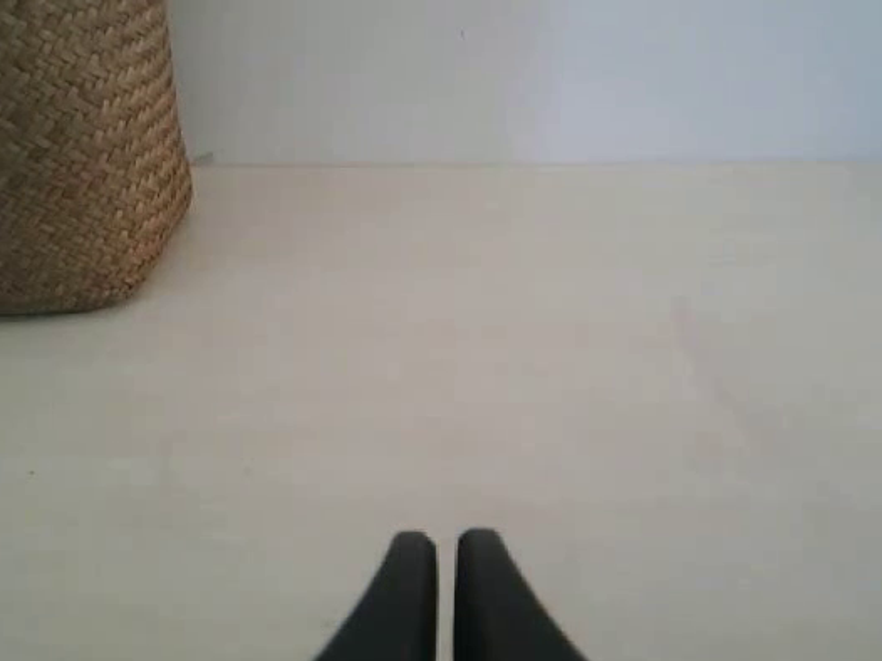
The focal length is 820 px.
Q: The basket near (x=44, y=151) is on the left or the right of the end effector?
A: left
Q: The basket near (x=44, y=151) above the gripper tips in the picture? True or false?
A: True.
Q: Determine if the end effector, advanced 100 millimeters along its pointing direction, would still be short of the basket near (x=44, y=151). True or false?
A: True.
